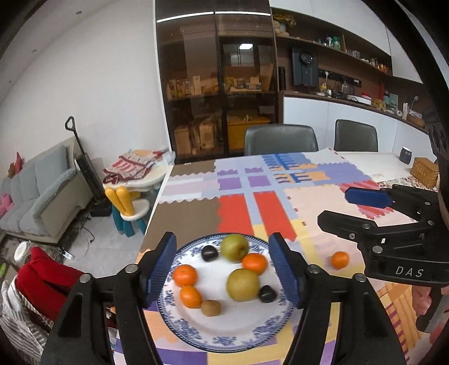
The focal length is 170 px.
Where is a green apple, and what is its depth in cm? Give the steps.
Location: (234, 247)
Opposite edges: (226, 258), (242, 235)
Span in the image = √((242 − 226)² + (258 − 235)²) = 28 px
Physical span ≈ 4.5 cm
Distance from the camera = focal length × physical span / span in the image = 170 × 4.5 / 28 = 27.3 cm
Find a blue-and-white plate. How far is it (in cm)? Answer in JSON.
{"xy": [245, 324], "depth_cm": 18.3}
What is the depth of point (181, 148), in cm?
132.6
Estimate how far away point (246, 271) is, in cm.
21.8
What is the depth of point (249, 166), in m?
0.600
